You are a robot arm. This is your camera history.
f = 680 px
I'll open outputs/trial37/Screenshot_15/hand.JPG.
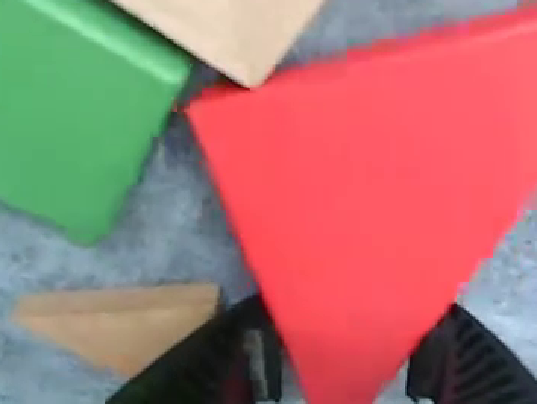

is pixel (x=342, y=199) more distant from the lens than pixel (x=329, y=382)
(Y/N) N
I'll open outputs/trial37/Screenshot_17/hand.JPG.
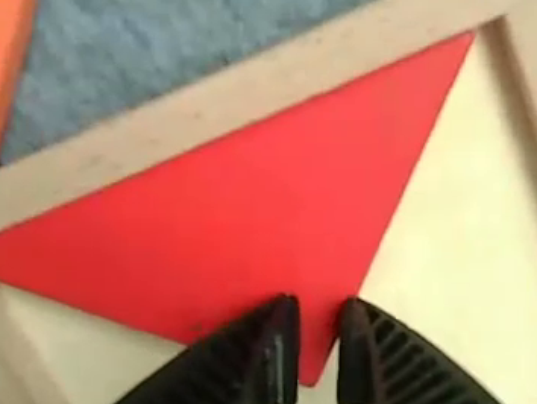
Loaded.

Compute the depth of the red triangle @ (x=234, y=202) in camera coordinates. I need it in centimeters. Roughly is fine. Approximately 12 centimetres.
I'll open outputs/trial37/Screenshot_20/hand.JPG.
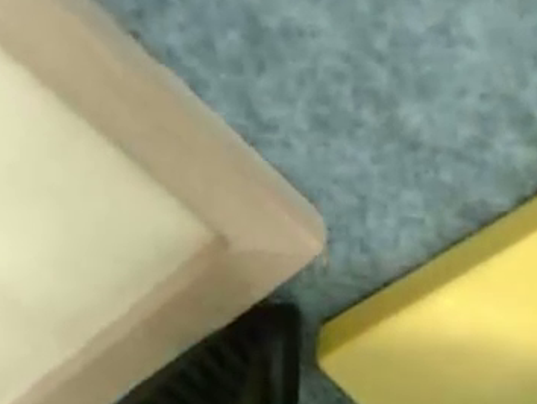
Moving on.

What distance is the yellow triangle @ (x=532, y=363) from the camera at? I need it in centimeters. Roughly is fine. It's about 10 centimetres away.
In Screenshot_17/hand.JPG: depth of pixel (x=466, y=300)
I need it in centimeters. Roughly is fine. Roughly 13 centimetres from the viewpoint.
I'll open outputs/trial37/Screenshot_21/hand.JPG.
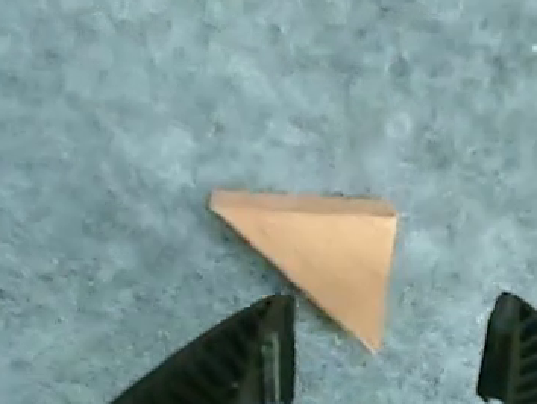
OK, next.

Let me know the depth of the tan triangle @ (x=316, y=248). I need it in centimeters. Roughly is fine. Somewhere near 13 centimetres.
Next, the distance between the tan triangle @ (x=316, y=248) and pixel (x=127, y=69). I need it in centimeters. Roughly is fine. 5 centimetres
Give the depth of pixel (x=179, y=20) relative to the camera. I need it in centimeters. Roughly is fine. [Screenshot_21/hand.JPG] It's 12 centimetres away.
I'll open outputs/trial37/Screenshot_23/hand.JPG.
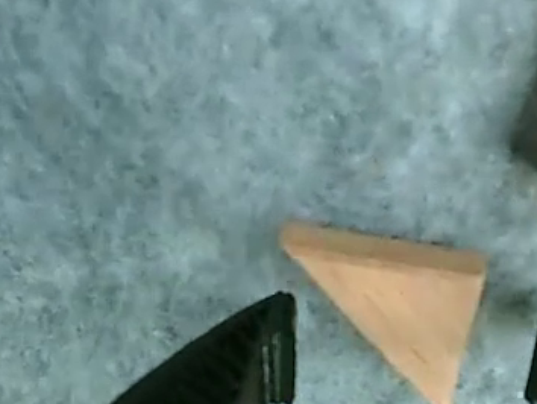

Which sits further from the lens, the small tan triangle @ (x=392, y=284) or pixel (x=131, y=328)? Pixel (x=131, y=328) is more distant.
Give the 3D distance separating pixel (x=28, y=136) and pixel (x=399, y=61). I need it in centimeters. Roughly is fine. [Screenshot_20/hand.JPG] They're about 6 centimetres apart.
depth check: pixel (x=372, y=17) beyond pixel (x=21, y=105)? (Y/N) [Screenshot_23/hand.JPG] N
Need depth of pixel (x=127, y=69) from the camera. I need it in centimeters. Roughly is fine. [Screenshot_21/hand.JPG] It's 13 centimetres away.
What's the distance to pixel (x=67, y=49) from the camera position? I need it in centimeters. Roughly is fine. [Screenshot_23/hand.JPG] I'd say 11 centimetres.
